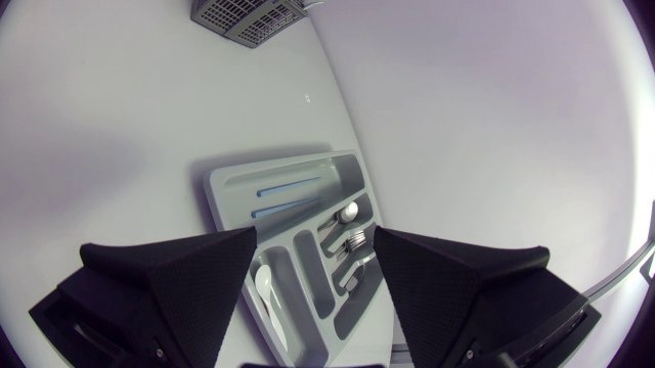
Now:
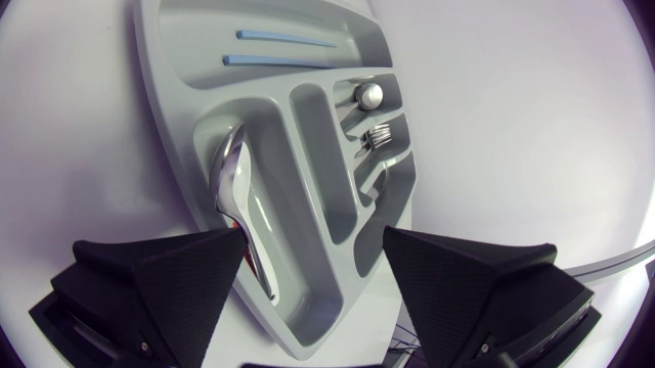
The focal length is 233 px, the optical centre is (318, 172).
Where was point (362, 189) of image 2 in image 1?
[340, 283]
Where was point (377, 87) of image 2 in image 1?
[352, 204]
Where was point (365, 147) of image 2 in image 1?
[345, 251]
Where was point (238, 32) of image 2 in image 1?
[258, 192]
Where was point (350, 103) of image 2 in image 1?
[332, 222]
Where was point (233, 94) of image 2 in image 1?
[266, 247]
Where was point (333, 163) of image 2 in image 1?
[318, 272]
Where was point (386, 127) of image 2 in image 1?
[361, 232]
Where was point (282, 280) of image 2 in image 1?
[290, 343]
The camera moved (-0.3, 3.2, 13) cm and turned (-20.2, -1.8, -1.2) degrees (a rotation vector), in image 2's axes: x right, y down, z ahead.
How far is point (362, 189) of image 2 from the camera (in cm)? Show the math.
Same point in image 1: (340, 283)
Lens distortion: too large to triangulate
Depth ≈ 26.4 cm
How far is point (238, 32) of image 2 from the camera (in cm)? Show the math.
Same point in image 1: (258, 192)
Lens distortion: too large to triangulate
Depth ≈ 15.1 cm
